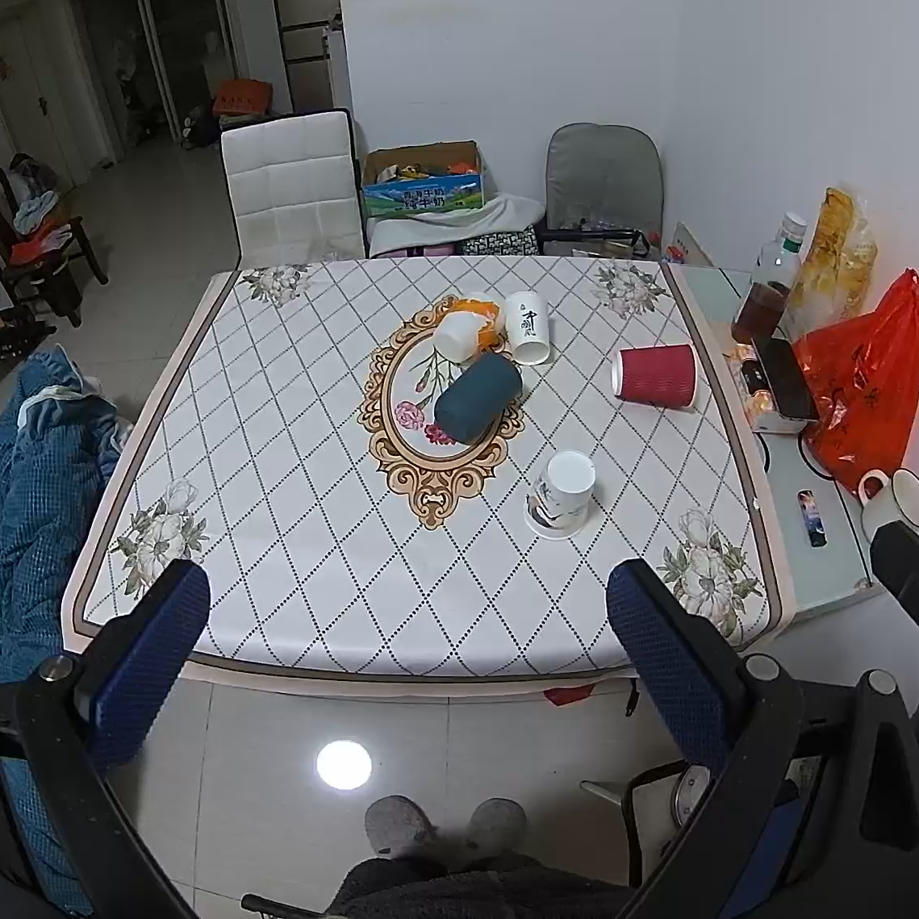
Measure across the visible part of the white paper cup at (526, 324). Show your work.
Physical span ≈ 10.8 cm
Endpoints: (523, 292), (532, 366)
Span in pixels = √((532 - 523)² + (366 - 292)²) = 75 px
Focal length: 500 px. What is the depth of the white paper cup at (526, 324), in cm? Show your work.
Distance from the camera = focal length × physical span / span in pixels = 500 × 10.8 / 75 = 72.0 cm
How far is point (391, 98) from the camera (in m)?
1.303
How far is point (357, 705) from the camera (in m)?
1.023
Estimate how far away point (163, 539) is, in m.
0.556
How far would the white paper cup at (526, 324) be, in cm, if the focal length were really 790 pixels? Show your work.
Distance from the camera = focal length × physical span / span in pixels = 790 × 10.8 / 75 = 113.8 cm
